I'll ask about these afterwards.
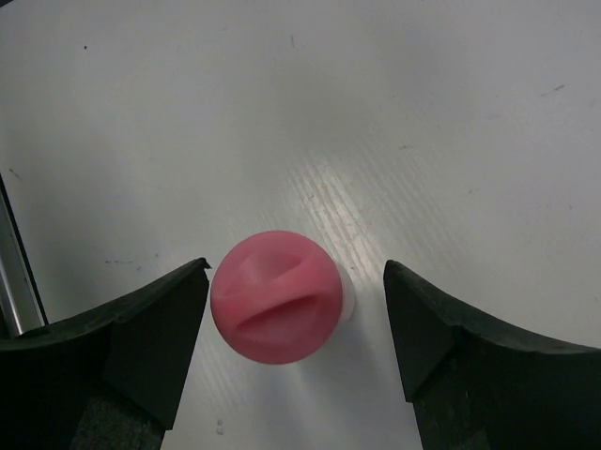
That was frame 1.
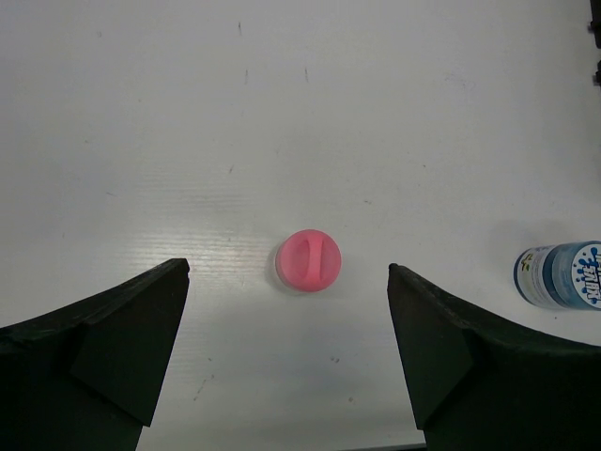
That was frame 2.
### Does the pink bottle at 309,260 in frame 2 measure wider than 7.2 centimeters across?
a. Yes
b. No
b

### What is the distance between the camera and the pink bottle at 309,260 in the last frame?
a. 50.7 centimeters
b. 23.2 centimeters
b

